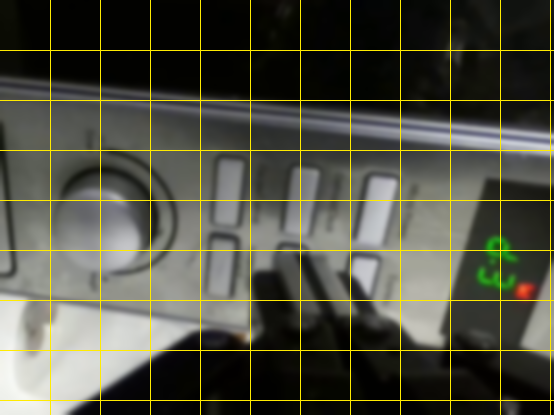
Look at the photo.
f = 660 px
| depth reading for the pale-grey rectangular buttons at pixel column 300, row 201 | 20 centimetres. |
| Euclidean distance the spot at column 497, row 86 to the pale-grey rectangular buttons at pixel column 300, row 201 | 6 centimetres. |
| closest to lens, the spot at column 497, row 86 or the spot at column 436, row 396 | The spot at column 436, row 396. |
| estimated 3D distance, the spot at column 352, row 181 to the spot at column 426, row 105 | 3 centimetres. |
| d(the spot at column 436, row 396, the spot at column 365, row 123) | 10 centimetres. |
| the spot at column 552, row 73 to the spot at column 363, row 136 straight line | 5 centimetres. |
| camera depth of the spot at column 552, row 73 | 18 centimetres. |
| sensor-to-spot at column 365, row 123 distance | 19 centimetres. |
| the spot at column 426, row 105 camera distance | 18 centimetres. |
